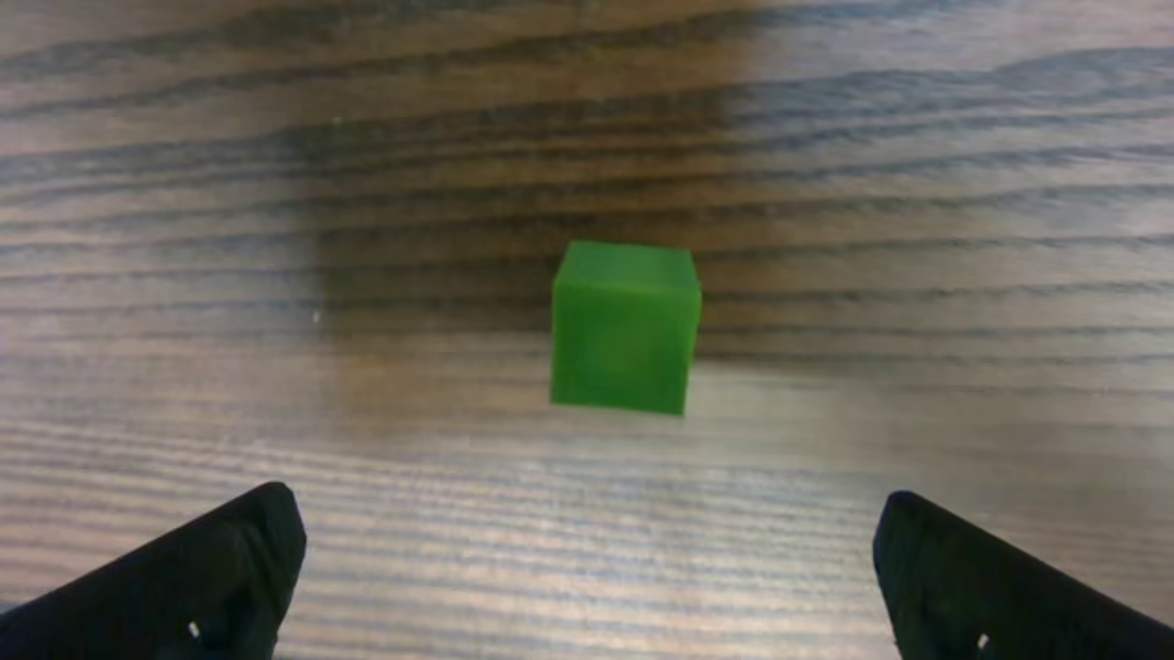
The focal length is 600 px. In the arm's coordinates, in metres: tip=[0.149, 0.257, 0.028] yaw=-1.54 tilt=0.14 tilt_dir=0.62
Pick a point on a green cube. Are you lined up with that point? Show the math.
Green cube: pixel (626, 329)
Where the gripper would land: (604, 394)
Gap right in the picture ≈ 0.005 m
Gap up in the picture ≈ 0.028 m
Picture right, in the arm's axes = (cos(yaw), sin(yaw)) = (cos(-1.54), sin(-1.54)) = (0.031, -1.000)
Picture up, in the arm's axes = (-sin(yaw), cos(yaw)) = (1.000, 0.031)
Move = gap right · picture right + gap up · picture up = 0.005 · (0.031, -1.000) + 0.028 · (1.000, 0.031) = (0.028, -0.004) m
New position = tip + move = (0.149, 0.257) + (0.028, -0.004) = (0.177, 0.253) m
Distance to move = √(0.028² + (-0.004)²) = 0.028 m
Lined up (within 0.02 m)? 0.028 ≥ 0.02, so no
